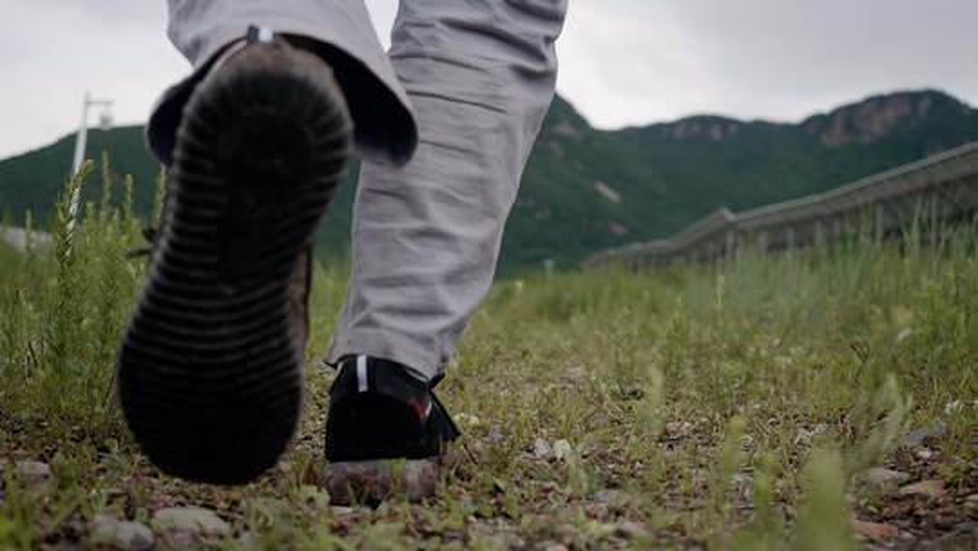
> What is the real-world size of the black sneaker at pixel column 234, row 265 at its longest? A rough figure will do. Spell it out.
two hundred eighty-nine millimetres
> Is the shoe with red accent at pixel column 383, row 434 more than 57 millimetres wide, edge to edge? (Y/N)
Y
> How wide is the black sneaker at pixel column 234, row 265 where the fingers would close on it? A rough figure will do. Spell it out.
ninety-four millimetres
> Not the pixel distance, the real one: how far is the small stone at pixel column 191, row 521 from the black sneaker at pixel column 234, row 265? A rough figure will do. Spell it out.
two hundred forty millimetres
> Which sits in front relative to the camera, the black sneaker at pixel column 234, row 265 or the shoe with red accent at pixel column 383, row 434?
the black sneaker
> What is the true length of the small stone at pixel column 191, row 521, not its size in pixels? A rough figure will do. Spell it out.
fifty-six millimetres
